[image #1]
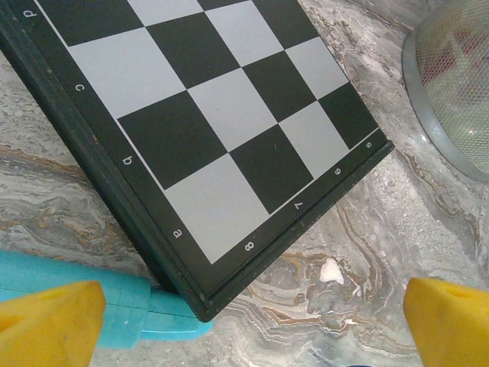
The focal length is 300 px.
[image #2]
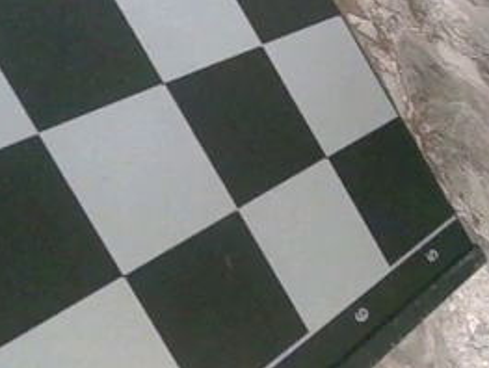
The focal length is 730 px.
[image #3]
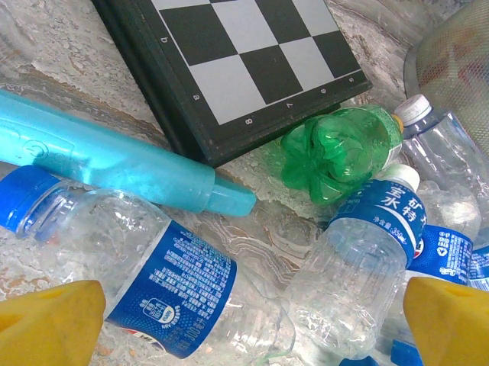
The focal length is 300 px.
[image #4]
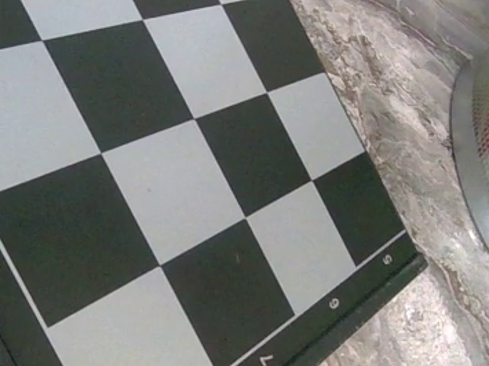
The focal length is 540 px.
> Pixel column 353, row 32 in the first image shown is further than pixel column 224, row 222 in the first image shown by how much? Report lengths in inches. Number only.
6.3
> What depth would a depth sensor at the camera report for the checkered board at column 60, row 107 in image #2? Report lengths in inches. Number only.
7.2
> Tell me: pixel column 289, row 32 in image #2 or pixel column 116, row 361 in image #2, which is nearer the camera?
pixel column 116, row 361 in image #2
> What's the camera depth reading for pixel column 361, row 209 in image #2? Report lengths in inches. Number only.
8.9
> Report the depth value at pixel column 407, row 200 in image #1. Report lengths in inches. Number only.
10.8
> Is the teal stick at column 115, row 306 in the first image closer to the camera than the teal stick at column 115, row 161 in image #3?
Yes.
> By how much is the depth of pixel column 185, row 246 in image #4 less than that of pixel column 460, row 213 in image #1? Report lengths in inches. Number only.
5.1
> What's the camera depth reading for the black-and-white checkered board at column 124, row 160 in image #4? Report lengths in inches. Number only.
6.8
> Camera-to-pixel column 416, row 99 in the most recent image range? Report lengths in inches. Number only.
14.2
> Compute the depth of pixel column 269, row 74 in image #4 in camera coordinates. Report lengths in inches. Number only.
8.8
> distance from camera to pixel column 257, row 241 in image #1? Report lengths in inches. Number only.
6.0
